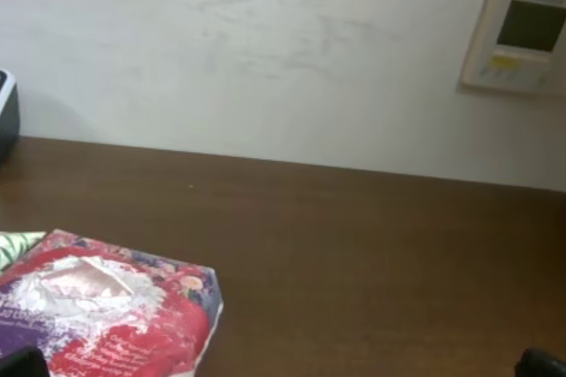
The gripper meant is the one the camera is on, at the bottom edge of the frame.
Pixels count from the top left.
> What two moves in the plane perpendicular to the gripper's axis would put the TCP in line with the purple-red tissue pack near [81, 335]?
Left: 10.2 cm, down: 9.1 cm
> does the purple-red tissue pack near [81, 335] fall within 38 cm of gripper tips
Yes
